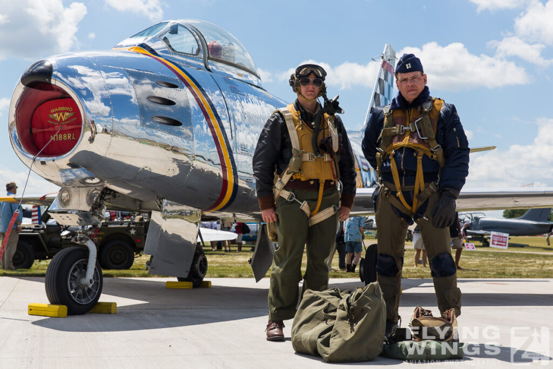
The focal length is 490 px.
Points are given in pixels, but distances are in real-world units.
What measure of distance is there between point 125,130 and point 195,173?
3.27 feet

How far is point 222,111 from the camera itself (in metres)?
5.73

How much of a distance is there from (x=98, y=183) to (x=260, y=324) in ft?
7.05

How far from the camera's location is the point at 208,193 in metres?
5.68

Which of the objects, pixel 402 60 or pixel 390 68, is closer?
pixel 402 60

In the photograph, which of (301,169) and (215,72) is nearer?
(301,169)

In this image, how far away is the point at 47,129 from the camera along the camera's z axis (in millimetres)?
4762

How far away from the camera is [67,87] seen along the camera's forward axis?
4.38 m

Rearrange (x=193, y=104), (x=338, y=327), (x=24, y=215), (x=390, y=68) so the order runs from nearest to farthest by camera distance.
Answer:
(x=338, y=327)
(x=193, y=104)
(x=390, y=68)
(x=24, y=215)

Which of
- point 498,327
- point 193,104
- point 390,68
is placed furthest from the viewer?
point 390,68

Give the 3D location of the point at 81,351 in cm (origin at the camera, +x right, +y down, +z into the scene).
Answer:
(-127, 109, 318)

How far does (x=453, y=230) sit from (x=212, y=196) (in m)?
6.54

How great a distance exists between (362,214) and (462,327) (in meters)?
4.59

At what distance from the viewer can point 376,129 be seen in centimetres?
403

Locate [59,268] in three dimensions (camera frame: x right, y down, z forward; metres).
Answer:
(-2.05, 0.79, 4.61)

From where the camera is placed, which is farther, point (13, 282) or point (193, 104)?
point (13, 282)

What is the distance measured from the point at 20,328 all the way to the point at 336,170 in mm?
2943

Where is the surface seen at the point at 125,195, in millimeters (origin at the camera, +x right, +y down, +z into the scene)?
(-1770, 127, 5738)

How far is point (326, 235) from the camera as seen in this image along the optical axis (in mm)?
3877

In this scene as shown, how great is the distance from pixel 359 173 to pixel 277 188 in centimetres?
707

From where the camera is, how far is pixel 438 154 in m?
3.64

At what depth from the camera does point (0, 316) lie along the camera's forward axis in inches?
189

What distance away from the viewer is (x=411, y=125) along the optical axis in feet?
12.2
